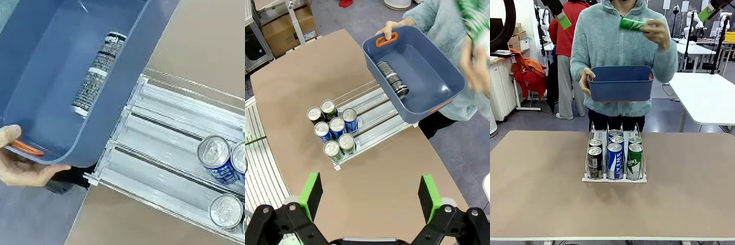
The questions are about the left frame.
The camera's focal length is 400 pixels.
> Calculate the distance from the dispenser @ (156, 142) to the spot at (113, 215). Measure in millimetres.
Roughly 163 mm in a straight line.
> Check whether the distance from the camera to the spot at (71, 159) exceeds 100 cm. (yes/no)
no
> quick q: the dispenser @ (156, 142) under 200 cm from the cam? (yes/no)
yes
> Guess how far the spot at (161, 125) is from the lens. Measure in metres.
Looks like 0.770 m.
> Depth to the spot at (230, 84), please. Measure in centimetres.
It's about 74.9 cm away.
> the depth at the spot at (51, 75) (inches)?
That's 24.4 in.
